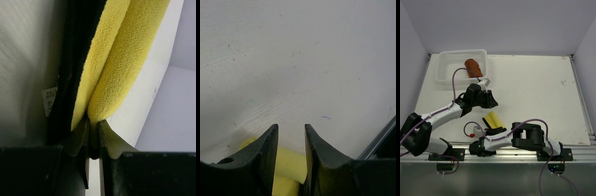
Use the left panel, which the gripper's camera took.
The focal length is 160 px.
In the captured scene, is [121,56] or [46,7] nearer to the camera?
[46,7]

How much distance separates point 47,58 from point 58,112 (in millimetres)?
34

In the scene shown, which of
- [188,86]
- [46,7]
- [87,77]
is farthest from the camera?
[188,86]

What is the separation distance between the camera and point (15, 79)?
0.081m

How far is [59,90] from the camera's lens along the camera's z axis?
100 millimetres

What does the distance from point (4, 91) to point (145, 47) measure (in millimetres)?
105

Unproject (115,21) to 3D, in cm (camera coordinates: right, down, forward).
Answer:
(1.2, -5.4, 11.3)

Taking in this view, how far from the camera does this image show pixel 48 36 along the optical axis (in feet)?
0.301

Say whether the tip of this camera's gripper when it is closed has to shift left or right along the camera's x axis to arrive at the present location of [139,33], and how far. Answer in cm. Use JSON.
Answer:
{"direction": "right", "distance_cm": 3.6}

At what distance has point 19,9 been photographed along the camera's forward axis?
0.237 ft

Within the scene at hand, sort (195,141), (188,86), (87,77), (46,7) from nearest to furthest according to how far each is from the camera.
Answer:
(46,7)
(87,77)
(195,141)
(188,86)

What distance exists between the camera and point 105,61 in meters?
0.128

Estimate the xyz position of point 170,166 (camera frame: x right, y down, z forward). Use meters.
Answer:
(0.014, 0.014, 0.031)

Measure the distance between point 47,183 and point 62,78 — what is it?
0.075m

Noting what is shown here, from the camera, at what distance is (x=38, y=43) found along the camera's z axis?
0.087 metres

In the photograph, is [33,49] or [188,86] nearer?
[33,49]

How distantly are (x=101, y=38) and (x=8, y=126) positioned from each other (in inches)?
3.18

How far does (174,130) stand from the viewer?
69.7cm

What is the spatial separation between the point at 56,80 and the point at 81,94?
0.020m

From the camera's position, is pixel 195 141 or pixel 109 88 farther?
pixel 195 141

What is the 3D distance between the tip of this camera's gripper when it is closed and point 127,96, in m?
0.159

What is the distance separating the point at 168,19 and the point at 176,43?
34.7cm

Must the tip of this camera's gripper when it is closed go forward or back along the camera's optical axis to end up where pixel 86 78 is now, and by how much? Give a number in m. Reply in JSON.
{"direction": "back", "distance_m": 0.031}

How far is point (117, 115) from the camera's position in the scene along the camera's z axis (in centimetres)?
27.5

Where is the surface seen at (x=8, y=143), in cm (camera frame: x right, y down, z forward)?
(-5.1, 2.6, 8.9)

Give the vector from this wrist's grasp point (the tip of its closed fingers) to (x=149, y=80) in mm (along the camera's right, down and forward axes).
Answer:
(149, -68, 309)

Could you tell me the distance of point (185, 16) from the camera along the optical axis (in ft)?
2.042
